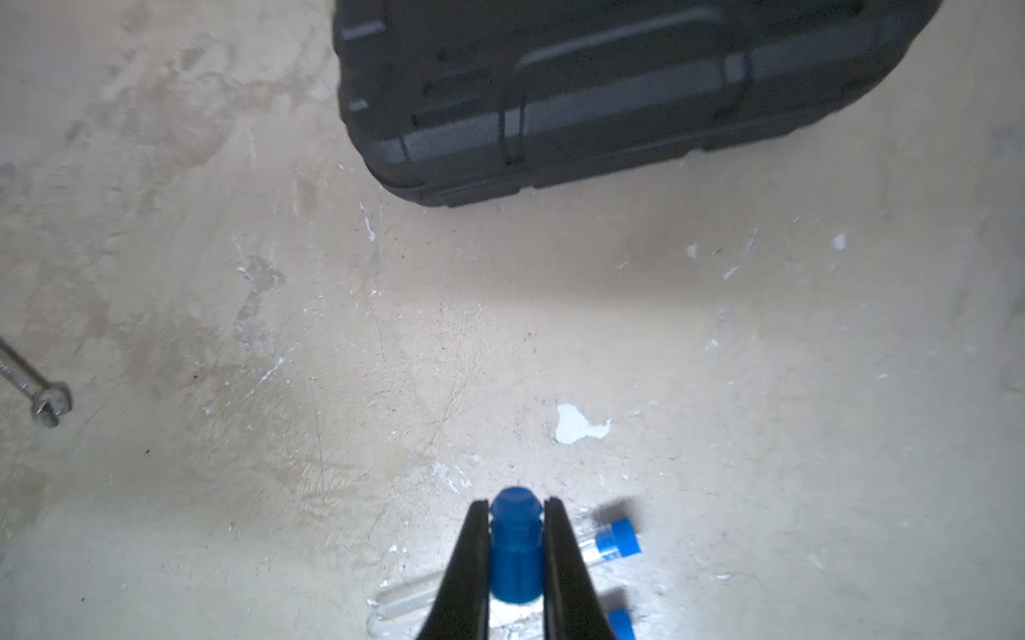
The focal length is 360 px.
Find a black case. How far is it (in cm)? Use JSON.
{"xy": [496, 96], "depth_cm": 15.1}
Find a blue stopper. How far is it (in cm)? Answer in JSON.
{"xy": [518, 556], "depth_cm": 8.2}
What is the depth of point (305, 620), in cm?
22.1
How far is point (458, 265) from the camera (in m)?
0.22
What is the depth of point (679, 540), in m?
0.19
